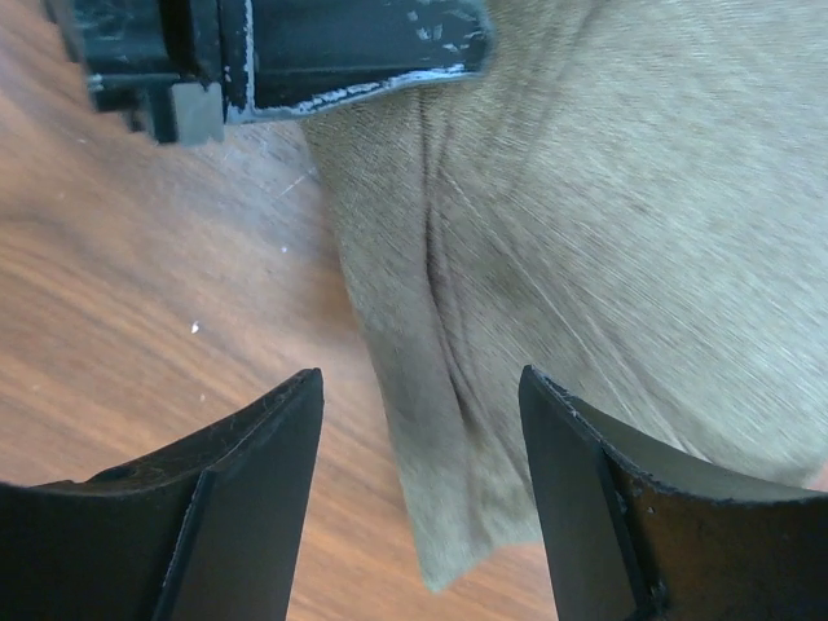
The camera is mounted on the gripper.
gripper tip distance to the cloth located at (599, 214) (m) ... 0.084
